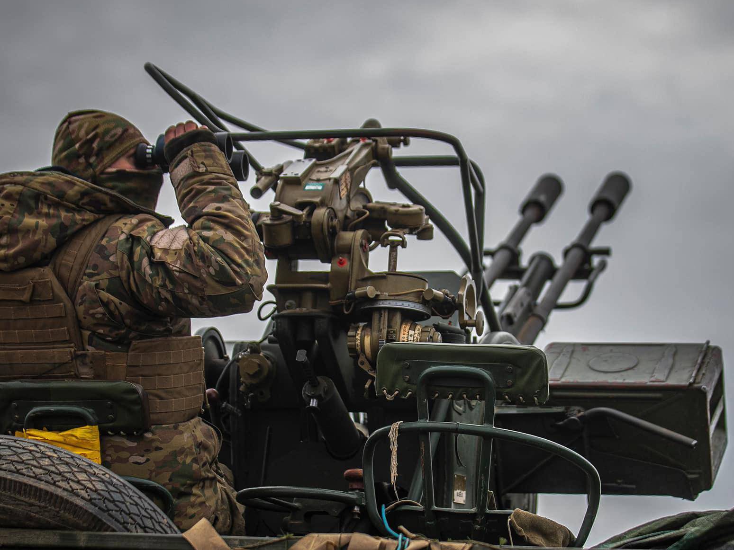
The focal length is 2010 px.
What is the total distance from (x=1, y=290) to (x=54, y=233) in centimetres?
26

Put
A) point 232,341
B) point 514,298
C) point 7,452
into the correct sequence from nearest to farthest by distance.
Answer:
point 7,452 → point 232,341 → point 514,298

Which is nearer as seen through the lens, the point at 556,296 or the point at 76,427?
the point at 76,427

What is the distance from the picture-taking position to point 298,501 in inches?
338

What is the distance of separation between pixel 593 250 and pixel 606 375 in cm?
526

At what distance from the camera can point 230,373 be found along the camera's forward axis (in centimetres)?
954

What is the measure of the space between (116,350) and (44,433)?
52 centimetres

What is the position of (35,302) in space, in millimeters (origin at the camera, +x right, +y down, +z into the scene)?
(-1118, 92, 6810)

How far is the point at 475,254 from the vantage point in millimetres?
10101

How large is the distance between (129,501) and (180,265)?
5.45ft

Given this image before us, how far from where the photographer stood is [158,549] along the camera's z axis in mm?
4655

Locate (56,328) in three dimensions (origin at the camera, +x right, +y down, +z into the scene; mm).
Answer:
(-1048, 180, 6815)

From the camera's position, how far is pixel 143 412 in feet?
22.2

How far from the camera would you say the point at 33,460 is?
16.7ft

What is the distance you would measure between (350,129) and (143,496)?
4.03m

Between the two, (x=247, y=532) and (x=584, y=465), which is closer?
(x=584, y=465)

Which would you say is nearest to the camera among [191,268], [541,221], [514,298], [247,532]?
[191,268]

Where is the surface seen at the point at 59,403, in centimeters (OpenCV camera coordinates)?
(-103, 43, 676)

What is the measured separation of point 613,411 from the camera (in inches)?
387

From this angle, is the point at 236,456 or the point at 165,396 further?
the point at 236,456

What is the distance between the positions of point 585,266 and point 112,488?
11.3m

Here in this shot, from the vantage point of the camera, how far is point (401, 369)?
5.76 meters

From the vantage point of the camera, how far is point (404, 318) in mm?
8404
